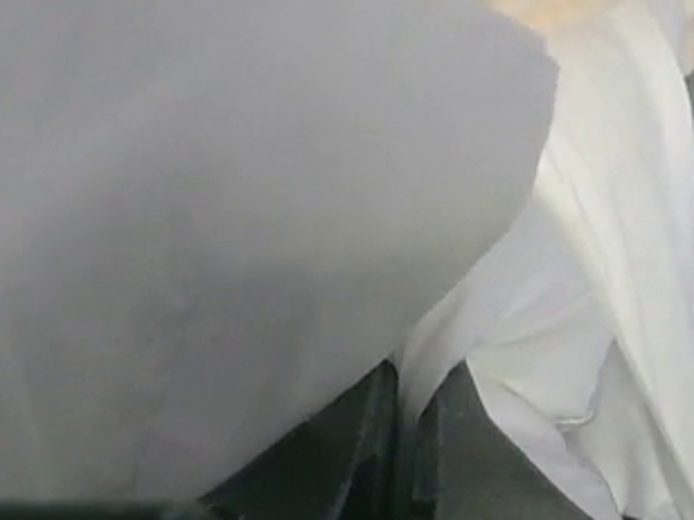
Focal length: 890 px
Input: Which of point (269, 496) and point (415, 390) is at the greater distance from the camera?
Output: Point (415, 390).
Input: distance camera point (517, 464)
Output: 3.5 inches.
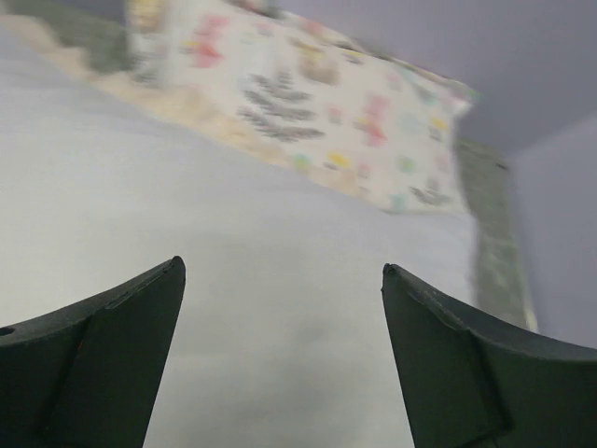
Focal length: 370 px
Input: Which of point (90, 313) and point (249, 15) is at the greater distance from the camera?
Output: Point (249, 15).
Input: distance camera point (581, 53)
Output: 22.4 inches.
